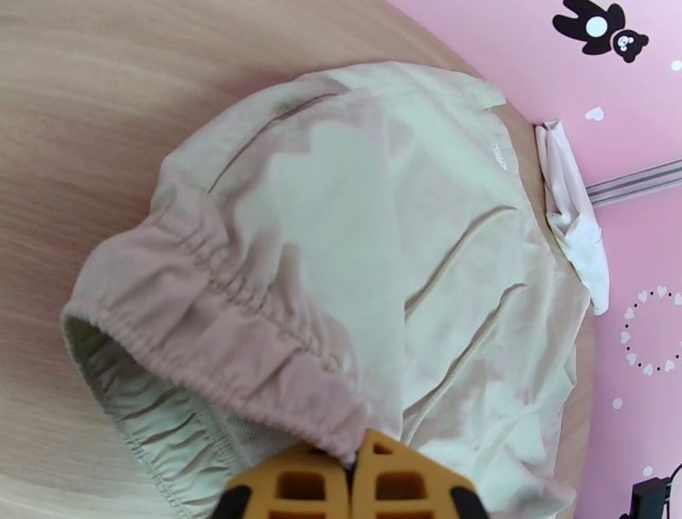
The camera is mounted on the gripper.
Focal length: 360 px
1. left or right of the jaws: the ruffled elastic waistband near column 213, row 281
Left.
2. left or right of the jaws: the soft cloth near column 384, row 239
Right.
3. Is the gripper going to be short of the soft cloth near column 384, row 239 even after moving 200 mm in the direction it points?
Nope.
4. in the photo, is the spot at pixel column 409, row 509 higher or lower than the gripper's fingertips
Lower.
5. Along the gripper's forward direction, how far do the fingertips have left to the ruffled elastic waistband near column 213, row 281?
2.5 cm.
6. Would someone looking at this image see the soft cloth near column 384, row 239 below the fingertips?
Nope.
